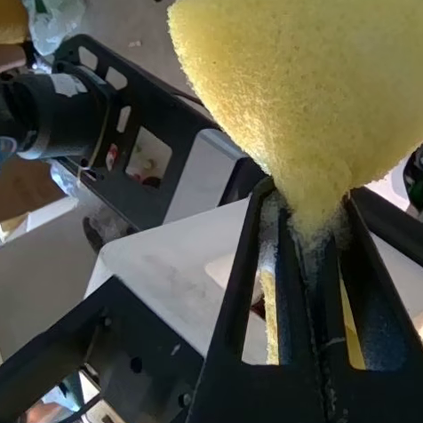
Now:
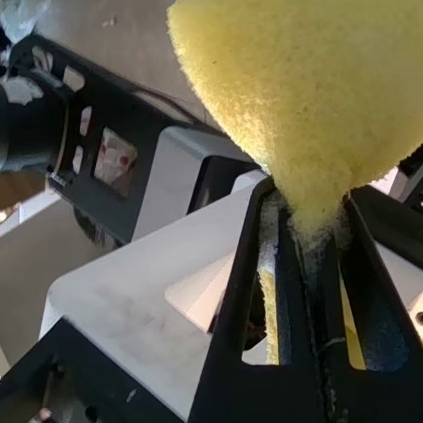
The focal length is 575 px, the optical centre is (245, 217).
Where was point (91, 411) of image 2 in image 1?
[136, 362]
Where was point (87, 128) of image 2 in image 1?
[125, 126]
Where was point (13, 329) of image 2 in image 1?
[13, 333]
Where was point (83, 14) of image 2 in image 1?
[112, 33]
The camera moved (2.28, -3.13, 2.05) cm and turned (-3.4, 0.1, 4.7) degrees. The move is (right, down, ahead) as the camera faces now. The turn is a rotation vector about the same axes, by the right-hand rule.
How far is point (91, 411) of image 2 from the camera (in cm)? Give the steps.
Same point in image 1: (136, 362)
Lens distortion: small
Corrected for the turn = (136, 362) rotated by (3.4, -0.1, -4.7) degrees = (147, 335)
Parallax in y = 335 - 411 = -76 px
Pixels from centre = 335 - 217 = 118 px
Depth = (focal length * move down - pixels from centre * move ahead) / parallax = (575 * (-3.13) - 118 * 2.05) / (-76) = (-1799.75 - 241.9) / (-76) = -2041.65 / (-76) = 26.9 cm
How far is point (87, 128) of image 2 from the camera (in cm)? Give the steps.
Same point in image 1: (125, 126)
Lens distortion: small
Corrected for the turn = (125, 126) rotated by (3.4, -0.1, -4.7) degrees = (114, 101)
Parallax in x = 114 - 87 = 27 px
Pixels from centre = 114 - 245 = -131 px
Depth = (focal length * move right - pixels from centre * move ahead) / parallax = (575 * 2.28 - (-131) * 2.05) / 27 = (1311 - (-268.55)) / 27 = 1579.55 / 27 = 58.5 cm
